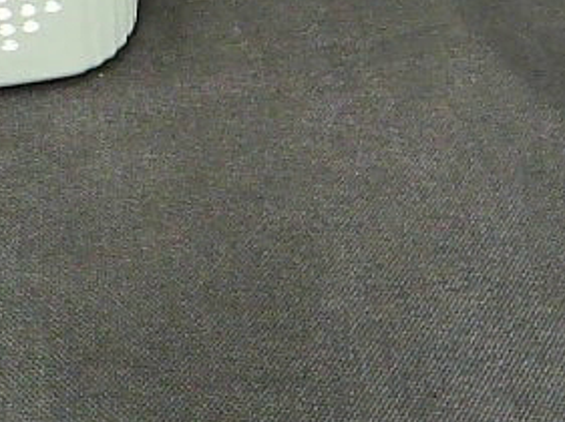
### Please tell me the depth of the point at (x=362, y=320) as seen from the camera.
about 0.396 m

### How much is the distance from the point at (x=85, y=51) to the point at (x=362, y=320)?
about 0.169 m

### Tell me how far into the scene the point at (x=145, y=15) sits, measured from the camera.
about 0.479 m

